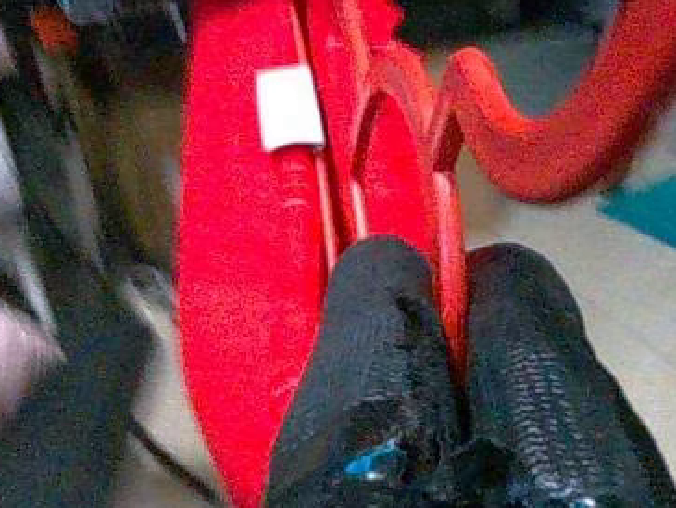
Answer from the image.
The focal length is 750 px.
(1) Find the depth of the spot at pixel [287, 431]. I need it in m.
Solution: Around 0.068m.
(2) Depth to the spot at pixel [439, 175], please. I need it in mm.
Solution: It's roughly 85mm from the lens.
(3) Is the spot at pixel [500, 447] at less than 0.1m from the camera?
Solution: yes
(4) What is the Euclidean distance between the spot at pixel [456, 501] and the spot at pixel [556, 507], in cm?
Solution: 0.8cm or so.
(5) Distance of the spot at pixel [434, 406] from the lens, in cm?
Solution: Looks like 6.5cm.
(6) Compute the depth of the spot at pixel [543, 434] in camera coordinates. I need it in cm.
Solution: Somewhere near 6.1cm.
